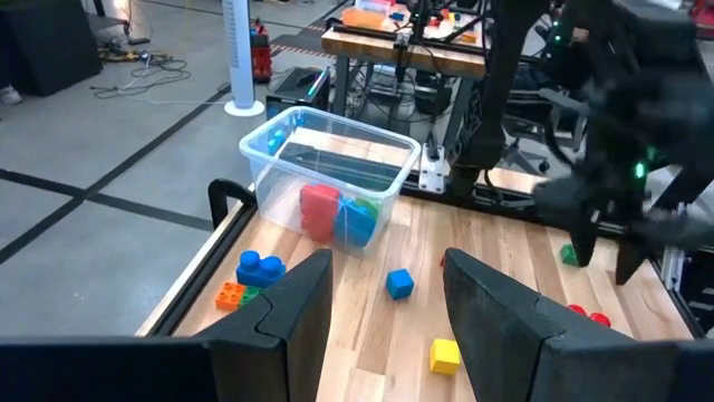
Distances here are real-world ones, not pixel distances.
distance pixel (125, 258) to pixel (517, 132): 208 centimetres
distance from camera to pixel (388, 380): 45 centimetres
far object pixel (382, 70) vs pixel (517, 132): Pixel (382, 70)
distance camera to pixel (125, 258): 161 centimetres
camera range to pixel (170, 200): 195 centimetres
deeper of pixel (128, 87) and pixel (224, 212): Pixel (128, 87)
